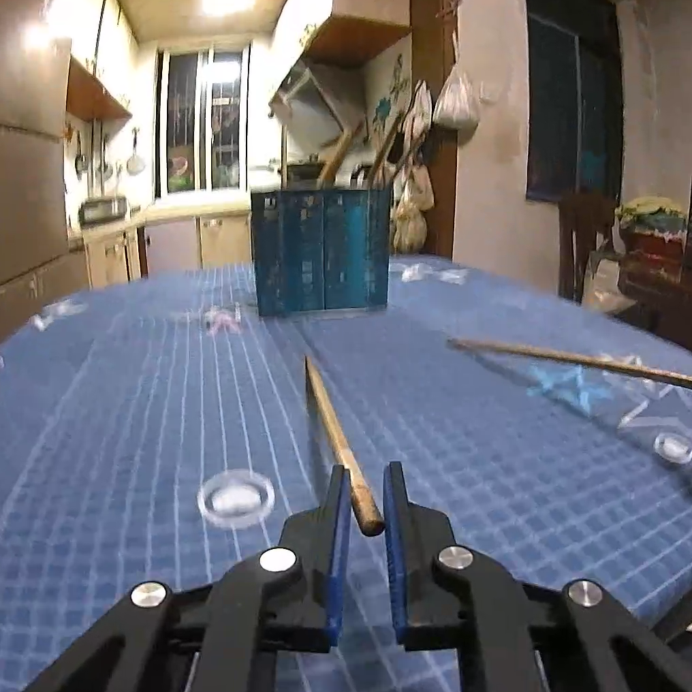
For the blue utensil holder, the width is 14.9 centimetres.
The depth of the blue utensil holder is 41.5 centimetres.
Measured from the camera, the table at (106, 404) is 25.7 centimetres away.
